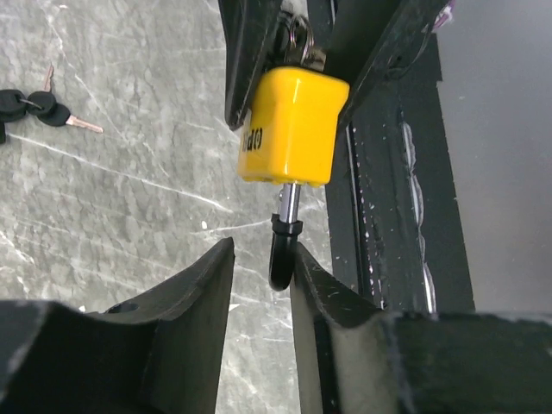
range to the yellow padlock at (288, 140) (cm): 10.5
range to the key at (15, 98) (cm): 32.4
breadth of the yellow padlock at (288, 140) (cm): 3.1
